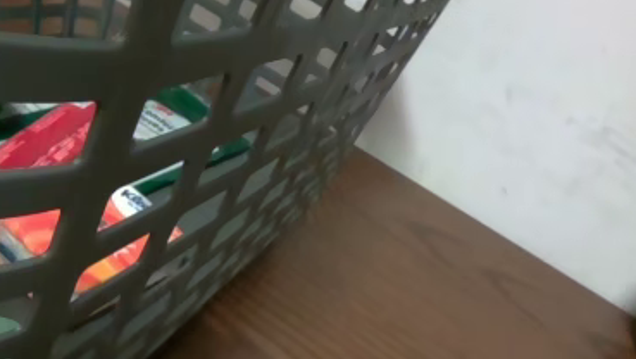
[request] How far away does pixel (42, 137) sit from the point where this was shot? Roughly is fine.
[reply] Its depth is about 32 centimeters.
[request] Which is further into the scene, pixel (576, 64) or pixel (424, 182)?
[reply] Pixel (424, 182) is the farther one.
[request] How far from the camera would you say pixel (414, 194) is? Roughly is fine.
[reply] Roughly 60 centimeters.
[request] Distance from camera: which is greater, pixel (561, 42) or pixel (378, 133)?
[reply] The farther one is pixel (378, 133).
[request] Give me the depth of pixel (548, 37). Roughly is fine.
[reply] Close to 54 centimeters.
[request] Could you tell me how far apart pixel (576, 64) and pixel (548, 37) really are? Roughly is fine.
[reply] About 4 centimeters apart.
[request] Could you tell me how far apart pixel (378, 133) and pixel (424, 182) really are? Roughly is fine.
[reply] Best guess: 7 centimeters.
